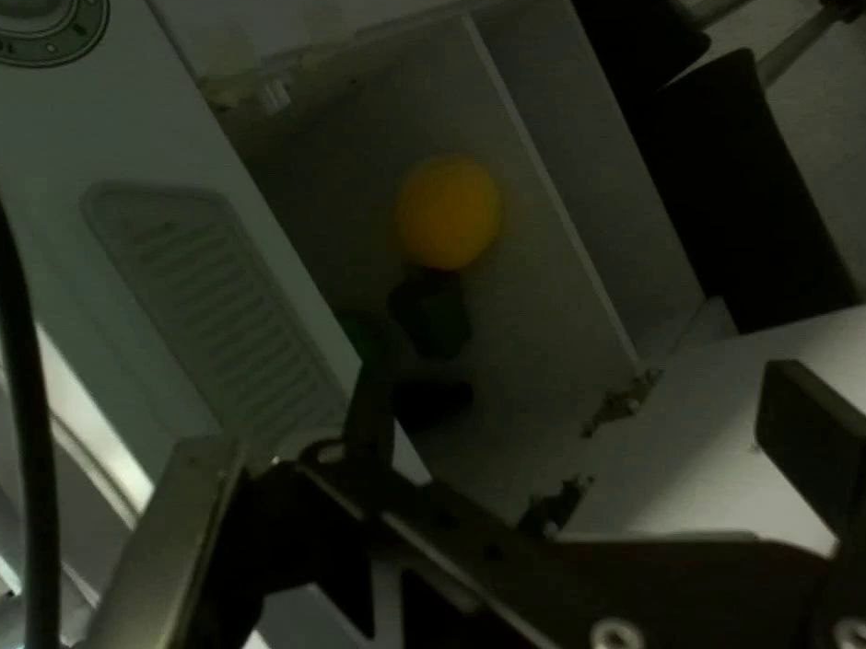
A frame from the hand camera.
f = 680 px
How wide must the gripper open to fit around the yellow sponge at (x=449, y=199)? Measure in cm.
About 6.2 cm, judging by the image.
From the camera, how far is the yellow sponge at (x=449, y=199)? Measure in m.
Its depth is about 0.381 m.
